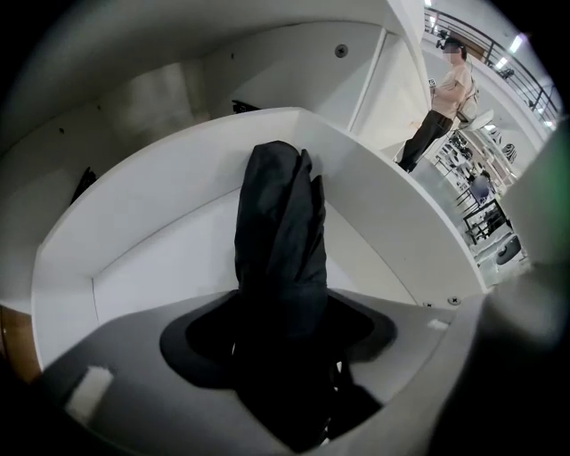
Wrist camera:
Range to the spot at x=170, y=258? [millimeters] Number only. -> 101
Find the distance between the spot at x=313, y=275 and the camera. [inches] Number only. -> 3
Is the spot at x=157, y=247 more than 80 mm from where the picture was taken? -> Yep
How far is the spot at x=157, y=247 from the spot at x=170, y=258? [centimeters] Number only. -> 2
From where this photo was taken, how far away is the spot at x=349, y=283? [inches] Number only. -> 4
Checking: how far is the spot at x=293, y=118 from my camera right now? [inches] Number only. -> 5
